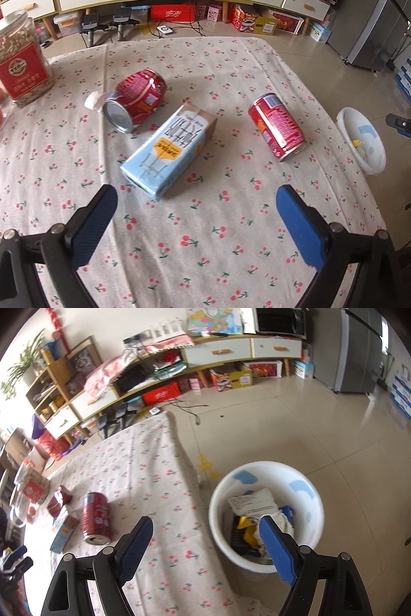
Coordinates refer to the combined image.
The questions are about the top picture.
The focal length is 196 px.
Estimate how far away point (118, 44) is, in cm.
34.7
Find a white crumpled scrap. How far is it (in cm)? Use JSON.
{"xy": [95, 100], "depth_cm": 23.9}
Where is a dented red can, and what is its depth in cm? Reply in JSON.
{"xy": [136, 104], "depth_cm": 23.6}
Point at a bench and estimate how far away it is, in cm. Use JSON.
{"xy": [45, 180], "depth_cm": 18.7}
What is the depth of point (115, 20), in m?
0.84
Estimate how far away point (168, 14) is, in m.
1.03
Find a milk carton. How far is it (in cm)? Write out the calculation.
Pixel: (169, 149)
Edges: (154, 133), (189, 163)
Size in the image = √((189 − 154)² + (163 − 133)²) = 46 px
Physical size ≈ 5.0 cm
Depth = focal length × physical size ÷ size in the image = 196 × 5.0 ÷ 46 = 21.3 cm
